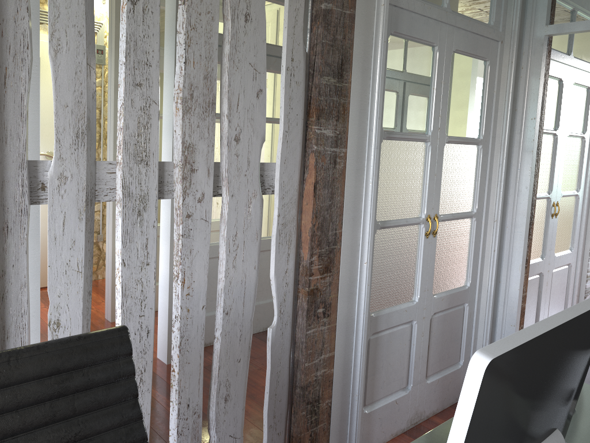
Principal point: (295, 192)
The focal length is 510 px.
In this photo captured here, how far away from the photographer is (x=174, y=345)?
1690 mm

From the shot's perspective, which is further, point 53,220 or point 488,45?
point 488,45

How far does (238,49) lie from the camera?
172 centimetres

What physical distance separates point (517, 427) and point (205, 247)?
3.82ft

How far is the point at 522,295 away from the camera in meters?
3.04

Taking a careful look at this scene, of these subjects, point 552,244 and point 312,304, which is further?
point 552,244

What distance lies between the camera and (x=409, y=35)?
7.60ft

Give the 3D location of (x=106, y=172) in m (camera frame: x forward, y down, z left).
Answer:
(1.48, -0.06, 0.55)

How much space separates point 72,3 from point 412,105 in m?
1.56

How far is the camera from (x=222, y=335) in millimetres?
1803

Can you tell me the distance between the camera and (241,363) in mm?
1874

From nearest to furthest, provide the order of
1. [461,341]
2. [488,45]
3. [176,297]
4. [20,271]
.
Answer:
[20,271] → [176,297] → [488,45] → [461,341]

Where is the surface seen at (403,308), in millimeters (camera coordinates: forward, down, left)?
(2524, 573, -535)

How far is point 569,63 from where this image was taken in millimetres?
3488

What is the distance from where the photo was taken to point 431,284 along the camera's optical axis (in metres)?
2.67

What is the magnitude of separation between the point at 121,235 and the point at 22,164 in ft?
1.11

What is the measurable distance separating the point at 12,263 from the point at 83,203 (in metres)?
0.23

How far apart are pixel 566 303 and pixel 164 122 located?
3.33 m

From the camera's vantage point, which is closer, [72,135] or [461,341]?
[72,135]

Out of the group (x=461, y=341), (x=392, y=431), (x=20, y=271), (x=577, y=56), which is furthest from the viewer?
(x=577, y=56)

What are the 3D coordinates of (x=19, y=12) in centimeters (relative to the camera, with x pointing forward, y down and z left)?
(127, -45, 69)

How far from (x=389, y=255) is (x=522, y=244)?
1039mm

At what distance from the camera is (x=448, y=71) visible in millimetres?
2556
